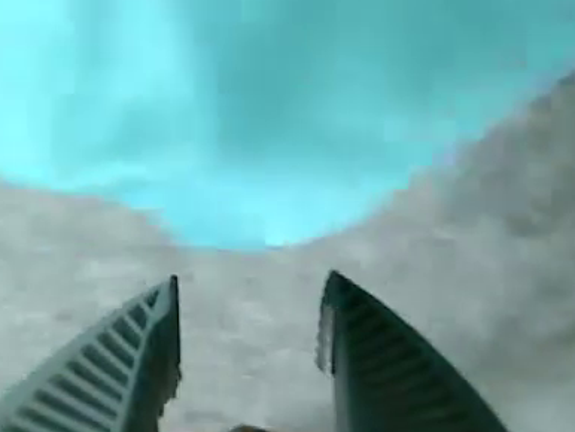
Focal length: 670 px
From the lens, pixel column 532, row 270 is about twenty-one centimetres away.
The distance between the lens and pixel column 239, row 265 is twenty centimetres.
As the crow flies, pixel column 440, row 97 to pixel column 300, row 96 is four centimetres.
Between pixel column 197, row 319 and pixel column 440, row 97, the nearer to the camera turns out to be pixel column 440, row 97.
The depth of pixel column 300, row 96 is sixteen centimetres.
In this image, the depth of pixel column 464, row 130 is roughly eighteen centimetres.
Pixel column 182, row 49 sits sixteen centimetres from the camera.
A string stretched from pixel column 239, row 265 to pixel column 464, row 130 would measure seven centimetres.
